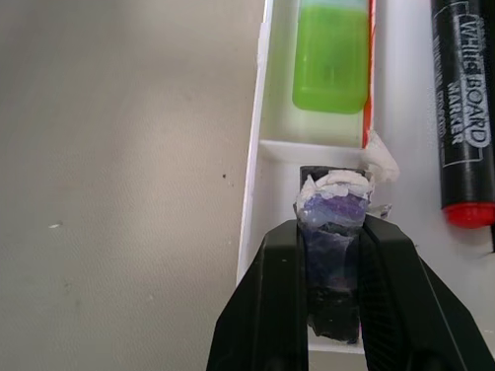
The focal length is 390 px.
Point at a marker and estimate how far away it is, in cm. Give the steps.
Location: (465, 151)
Edges: (435, 95), (486, 91)
Apparent size = √((486 - 435)² + (95 - 91)²) = 51 px
Real size ≈ 1.7 cm
Depth = focal length · real size / apparent size = 390 · 1.7 / 51 = 13.0 cm
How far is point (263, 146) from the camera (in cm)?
13.7
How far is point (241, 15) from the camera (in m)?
0.157
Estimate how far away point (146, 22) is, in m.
0.155
